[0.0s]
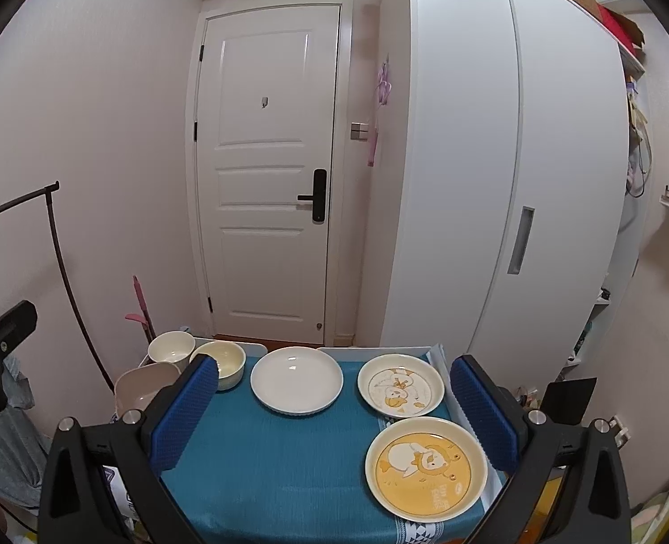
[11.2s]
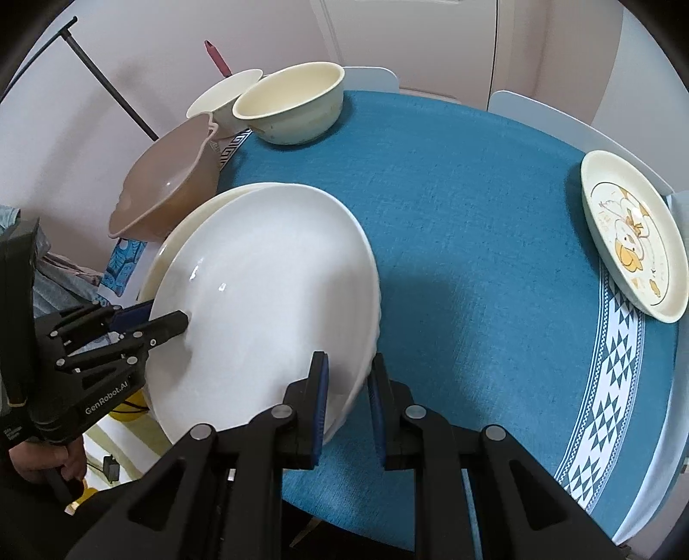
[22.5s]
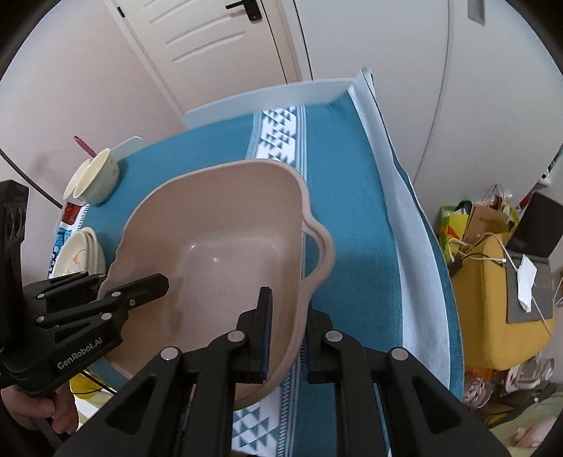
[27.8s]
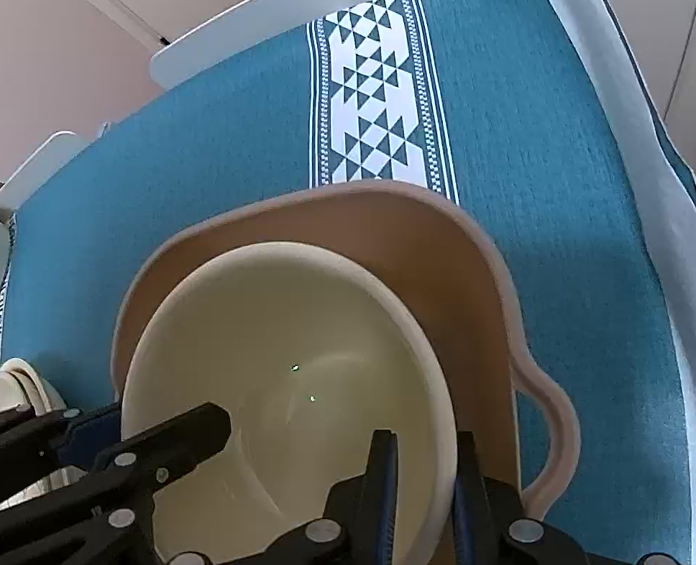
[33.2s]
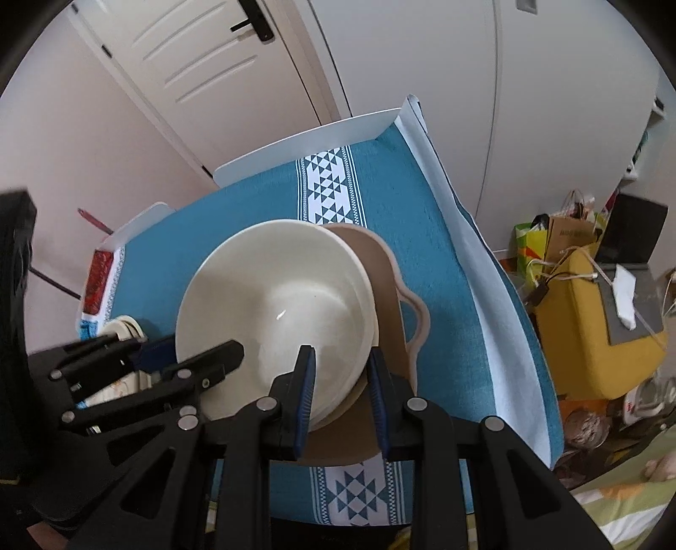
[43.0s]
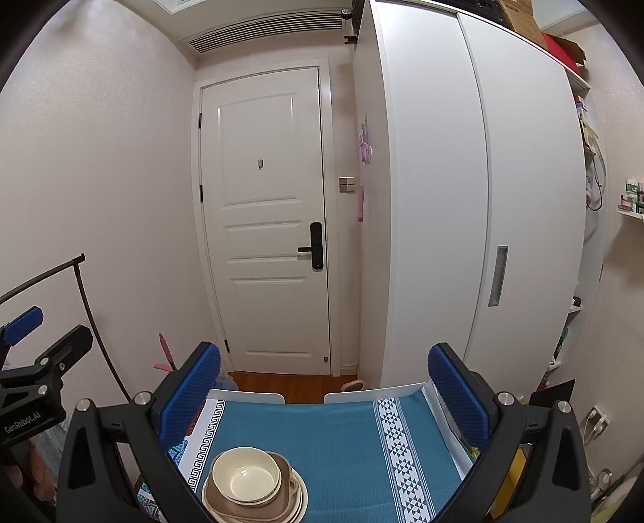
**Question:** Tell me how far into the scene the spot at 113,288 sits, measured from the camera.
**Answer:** About 0.72 m

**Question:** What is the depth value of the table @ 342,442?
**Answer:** About 0.46 m

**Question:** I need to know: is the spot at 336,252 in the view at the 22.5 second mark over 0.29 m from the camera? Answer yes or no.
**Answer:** No

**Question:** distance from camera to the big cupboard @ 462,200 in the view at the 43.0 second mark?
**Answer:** About 0.59 m

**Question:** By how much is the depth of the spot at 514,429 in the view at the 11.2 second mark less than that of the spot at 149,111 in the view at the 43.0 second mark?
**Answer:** 0.65 m

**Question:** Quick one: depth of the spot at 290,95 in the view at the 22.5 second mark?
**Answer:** About 0.25 m

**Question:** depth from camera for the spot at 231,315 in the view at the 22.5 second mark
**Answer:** About 0.15 m

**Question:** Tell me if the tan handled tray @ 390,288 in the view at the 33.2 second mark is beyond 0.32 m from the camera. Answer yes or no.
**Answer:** No

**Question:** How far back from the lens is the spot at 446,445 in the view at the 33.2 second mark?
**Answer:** About 0.06 m

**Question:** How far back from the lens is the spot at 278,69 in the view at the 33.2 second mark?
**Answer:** About 0.81 m

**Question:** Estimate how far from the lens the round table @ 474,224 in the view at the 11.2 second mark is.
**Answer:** About 0.17 m

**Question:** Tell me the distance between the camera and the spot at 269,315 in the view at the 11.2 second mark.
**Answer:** About 0.15 m

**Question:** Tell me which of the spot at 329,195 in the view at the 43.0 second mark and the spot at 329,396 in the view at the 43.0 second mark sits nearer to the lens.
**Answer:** The spot at 329,396 in the view at the 43.0 second mark

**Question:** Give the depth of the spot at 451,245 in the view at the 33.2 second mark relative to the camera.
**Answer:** About 0.20 m

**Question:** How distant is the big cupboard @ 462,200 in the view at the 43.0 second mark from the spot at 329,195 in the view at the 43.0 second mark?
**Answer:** About 0.81 m

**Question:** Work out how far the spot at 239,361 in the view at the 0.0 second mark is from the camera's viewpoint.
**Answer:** About 0.50 m

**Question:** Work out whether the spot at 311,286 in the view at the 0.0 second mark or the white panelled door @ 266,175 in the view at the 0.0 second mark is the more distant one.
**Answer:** The spot at 311,286 in the view at the 0.0 second mark

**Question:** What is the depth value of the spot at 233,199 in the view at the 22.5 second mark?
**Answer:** About 0.16 m

